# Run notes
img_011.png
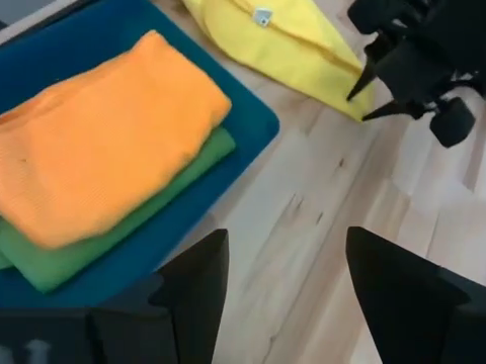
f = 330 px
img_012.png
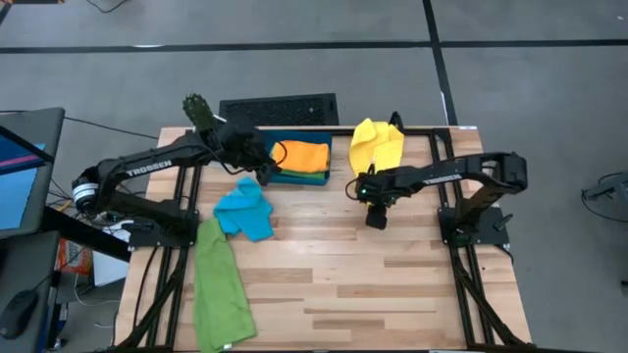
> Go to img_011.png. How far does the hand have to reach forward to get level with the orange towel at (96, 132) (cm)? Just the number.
14.1
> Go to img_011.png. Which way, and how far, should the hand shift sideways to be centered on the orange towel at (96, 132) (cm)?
12.7 to the left
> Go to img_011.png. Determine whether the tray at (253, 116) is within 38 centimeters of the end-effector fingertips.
Yes
